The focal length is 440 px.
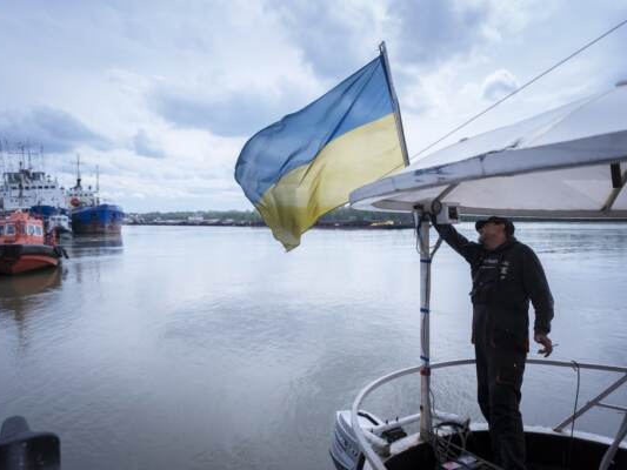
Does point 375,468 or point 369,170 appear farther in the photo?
point 369,170

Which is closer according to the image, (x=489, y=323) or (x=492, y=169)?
(x=492, y=169)

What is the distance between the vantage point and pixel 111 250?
139 ft

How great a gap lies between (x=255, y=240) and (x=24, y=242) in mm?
39281

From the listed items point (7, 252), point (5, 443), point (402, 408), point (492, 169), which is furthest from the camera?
point (7, 252)

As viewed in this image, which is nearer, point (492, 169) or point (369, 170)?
point (492, 169)

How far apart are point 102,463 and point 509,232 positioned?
18.8ft

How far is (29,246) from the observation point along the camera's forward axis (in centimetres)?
2434

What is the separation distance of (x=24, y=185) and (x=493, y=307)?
7622cm

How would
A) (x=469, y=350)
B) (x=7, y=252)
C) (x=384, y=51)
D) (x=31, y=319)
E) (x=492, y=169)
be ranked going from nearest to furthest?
(x=492, y=169) < (x=384, y=51) < (x=469, y=350) < (x=31, y=319) < (x=7, y=252)

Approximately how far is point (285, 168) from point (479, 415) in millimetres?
5244

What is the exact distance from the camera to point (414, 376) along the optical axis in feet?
28.4

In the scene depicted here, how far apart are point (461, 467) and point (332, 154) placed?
315 centimetres

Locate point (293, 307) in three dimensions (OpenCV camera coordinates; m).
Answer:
(-0.70, 2.53, 15.47)

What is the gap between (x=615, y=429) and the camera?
6.82 metres

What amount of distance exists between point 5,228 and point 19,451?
27.4m

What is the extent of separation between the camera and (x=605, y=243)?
4265 cm

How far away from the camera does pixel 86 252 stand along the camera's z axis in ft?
136

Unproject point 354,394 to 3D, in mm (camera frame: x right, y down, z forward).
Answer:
(734, 2845, 7917)

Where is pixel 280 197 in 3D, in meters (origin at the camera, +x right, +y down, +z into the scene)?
(-0.34, -0.39, 4.59)

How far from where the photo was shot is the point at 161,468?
5675 mm

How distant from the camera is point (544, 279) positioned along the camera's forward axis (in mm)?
3470

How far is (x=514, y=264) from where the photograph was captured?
3544 mm
